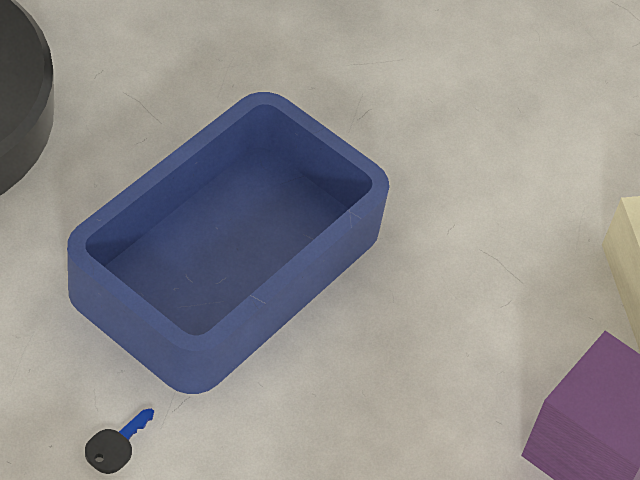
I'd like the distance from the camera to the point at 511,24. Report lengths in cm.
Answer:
87.3 centimeters
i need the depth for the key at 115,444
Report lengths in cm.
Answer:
69.2 centimeters
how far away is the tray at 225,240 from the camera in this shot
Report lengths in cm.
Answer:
76.3 centimeters
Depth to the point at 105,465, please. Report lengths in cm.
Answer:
68.5 centimeters
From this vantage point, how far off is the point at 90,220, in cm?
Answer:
72.1 centimeters
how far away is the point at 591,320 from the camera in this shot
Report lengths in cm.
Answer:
76.2 centimeters
